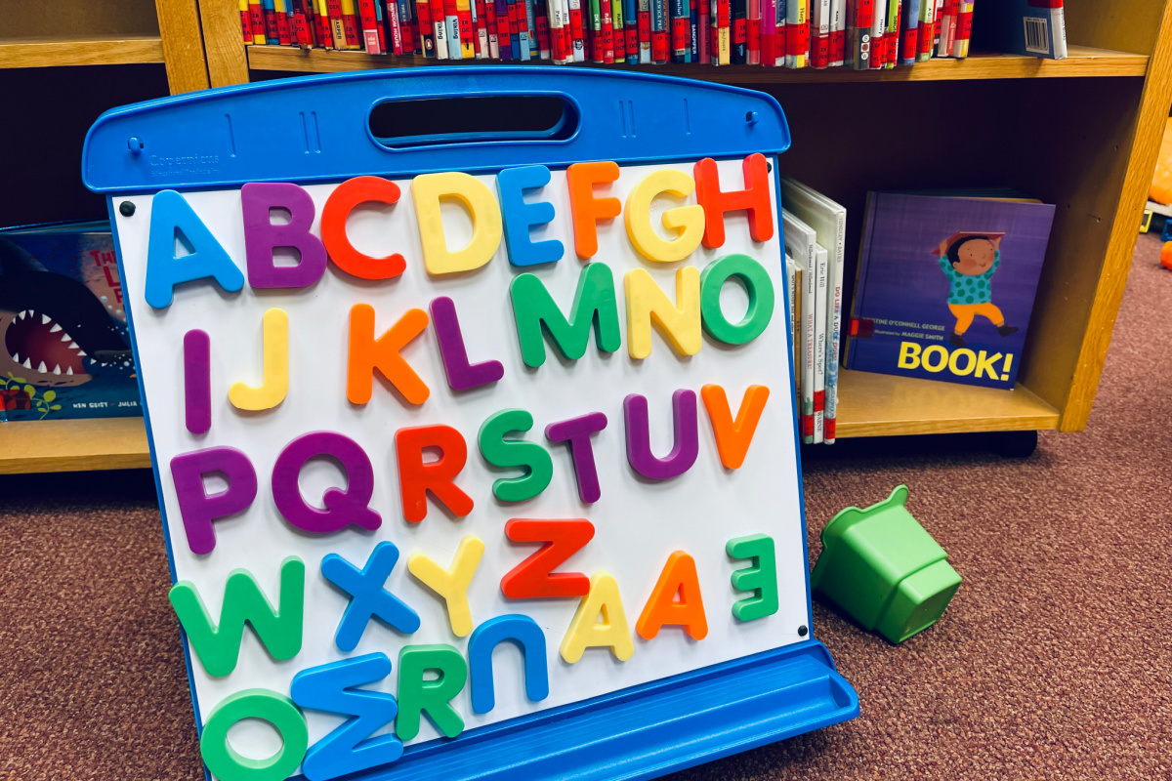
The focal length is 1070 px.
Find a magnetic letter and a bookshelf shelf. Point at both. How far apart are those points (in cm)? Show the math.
Magnetic letter: at (240, 611), depth ≈ 73.7 cm
Bookshelf shelf: at (754, 74), depth ≈ 102.3 cm
Difference across the image ≈ 60.2 cm
Depth difference = 102.3 - 73.7 = 28.6 cm
Straight-line distance = sqrt(difference across the image^2 + depth difference^2) = sqrt(60.2^2 + 28.6^2) = 66.6 cm
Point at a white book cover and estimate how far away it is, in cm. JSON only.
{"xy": [836, 264], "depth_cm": 101.5}
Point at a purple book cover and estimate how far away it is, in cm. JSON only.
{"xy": [945, 286], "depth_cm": 126.0}
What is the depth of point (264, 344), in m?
0.725
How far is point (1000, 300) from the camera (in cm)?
125.3
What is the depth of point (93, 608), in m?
1.019
